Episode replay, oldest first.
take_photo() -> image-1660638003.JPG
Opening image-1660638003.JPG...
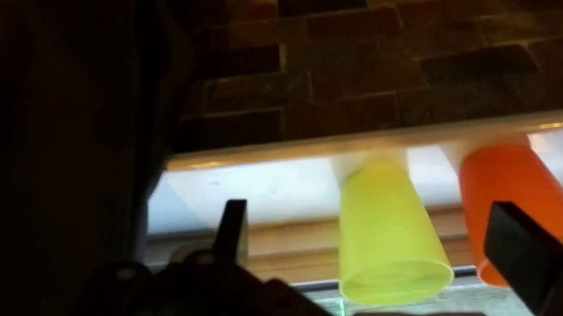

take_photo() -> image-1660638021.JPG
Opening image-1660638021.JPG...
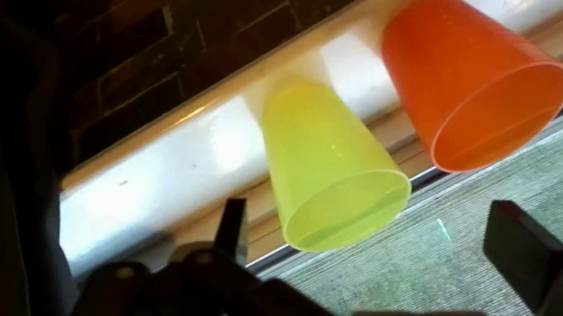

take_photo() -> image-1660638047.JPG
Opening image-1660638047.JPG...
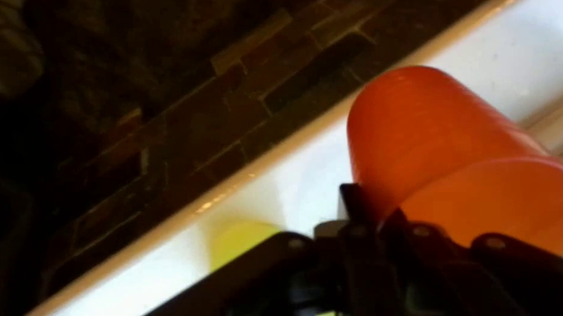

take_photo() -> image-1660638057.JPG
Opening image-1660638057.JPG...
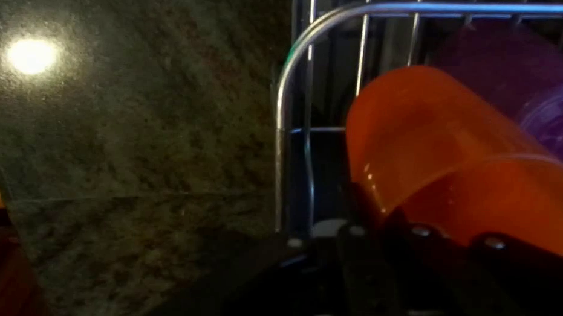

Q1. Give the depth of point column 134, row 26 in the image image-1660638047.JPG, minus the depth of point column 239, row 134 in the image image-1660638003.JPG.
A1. 9.3 cm

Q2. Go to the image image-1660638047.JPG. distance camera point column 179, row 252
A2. approx. 28.4 cm

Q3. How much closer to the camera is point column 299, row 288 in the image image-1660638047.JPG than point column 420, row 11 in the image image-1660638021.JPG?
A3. 13.8 cm

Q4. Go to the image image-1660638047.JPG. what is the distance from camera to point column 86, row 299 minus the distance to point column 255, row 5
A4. approx. -21.0 cm

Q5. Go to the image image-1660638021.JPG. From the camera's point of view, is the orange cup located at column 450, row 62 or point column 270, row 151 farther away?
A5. point column 270, row 151

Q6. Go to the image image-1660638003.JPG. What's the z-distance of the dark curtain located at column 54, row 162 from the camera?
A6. approx. 27.8 cm

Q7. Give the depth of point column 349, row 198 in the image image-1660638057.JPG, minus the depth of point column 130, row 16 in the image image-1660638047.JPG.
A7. -31.3 cm

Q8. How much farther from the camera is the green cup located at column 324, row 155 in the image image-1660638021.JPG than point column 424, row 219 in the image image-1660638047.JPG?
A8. 6.1 cm

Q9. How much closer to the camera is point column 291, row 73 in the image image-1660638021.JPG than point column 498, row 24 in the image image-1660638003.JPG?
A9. 16.3 cm

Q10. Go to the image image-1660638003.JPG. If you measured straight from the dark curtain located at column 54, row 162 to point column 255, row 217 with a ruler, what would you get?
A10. approx. 16.3 cm

